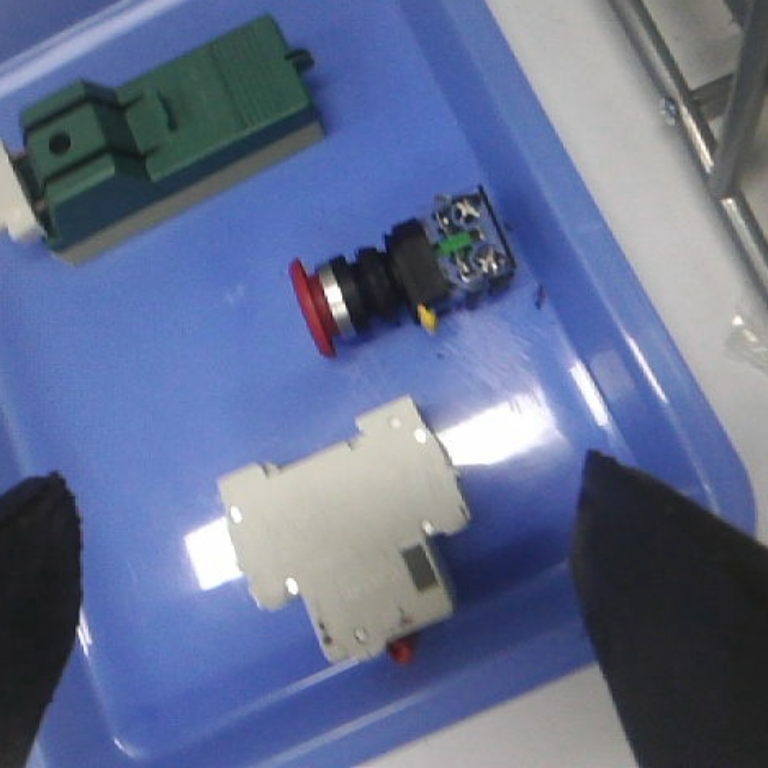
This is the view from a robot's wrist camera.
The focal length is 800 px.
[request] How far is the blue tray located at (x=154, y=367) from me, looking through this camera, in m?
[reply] 0.323 metres.
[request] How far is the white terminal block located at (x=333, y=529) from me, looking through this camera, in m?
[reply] 0.263 metres.
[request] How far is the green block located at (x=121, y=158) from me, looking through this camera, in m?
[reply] 0.294 metres.
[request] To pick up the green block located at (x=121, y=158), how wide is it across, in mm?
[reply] 51 millimetres.
